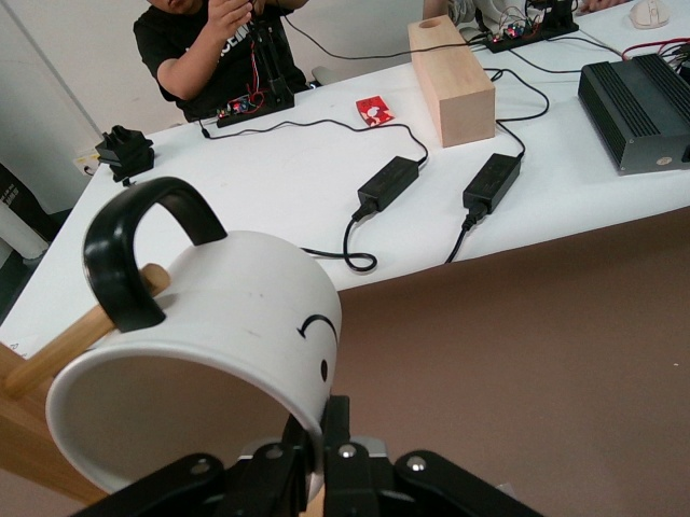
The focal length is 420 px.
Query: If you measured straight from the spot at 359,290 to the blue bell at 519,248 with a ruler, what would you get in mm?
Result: The camera can't see the blue bell from here.
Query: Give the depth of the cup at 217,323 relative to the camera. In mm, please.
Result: about 125 millimeters
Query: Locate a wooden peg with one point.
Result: 74,339
